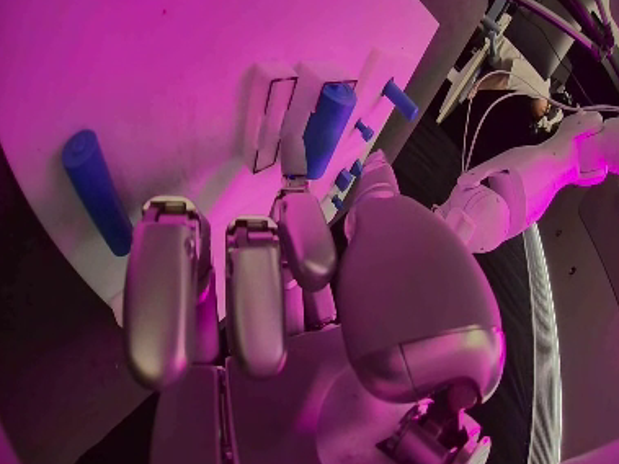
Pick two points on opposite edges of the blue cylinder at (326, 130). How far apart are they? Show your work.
Real size ≈ 2.2 cm
Edge pixels: (307, 122), (338, 136)
Apparent size = √((338 − 307)² + (136 − 122)²) = 34 px
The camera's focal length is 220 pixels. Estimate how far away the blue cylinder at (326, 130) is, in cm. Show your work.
Distance from the camera = focal length × real size ÷ apparent size = 220 × 2.2 ÷ 34 = 14.2 cm
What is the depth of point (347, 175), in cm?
30.2
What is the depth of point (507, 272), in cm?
167.0
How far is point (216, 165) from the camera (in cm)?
11.8
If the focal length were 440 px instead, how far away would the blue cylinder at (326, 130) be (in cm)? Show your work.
Distance from the camera = focal length × real size ÷ apparent size = 440 × 2.2 ÷ 34 = 28.5 cm
